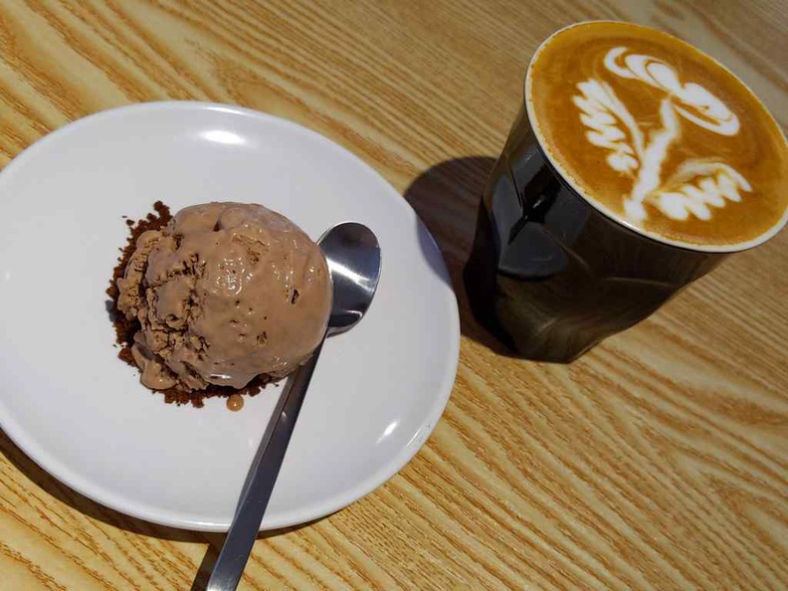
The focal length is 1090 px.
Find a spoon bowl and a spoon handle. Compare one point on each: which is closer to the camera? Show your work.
Spoon bowl: pixel (350, 273), depth ≈ 40.1 cm
Spoon handle: pixel (260, 481), depth ≈ 33.9 cm
Compare the depths: 33.9 < 40.1
Closer: spoon handle
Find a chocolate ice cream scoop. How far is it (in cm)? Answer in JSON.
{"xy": [225, 296], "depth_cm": 35.1}
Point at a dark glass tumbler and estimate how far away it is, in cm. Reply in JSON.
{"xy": [562, 261], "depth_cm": 36.6}
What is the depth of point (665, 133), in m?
0.375
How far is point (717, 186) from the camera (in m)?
0.365
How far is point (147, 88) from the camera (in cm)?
44.1
